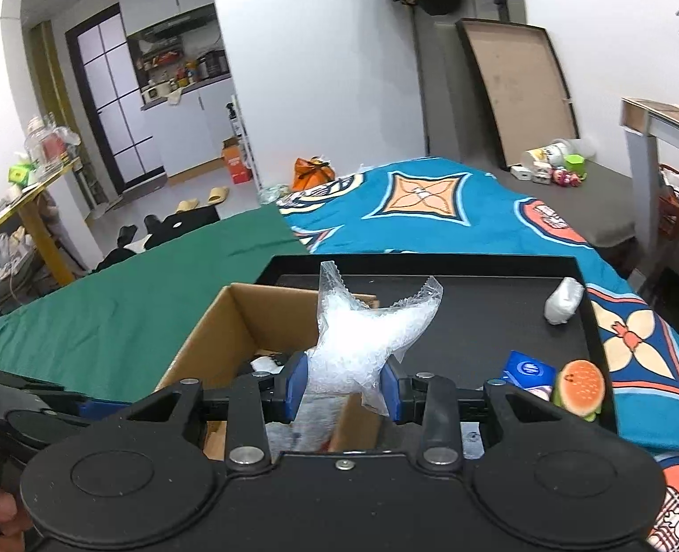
Question: the depth at the point at (519, 176)? No need to be exact. Reply in plain English.
Answer: 2 ft or so.

Question: What's the distance from my viewpoint to the point at (326, 67)? No need to be exact. Reply in plain English.
Answer: About 4 ft.

Question: I'd like the distance from the camera to the point at (586, 159). No need to be exact. Reply in plain English.
Answer: Maybe 2 ft.

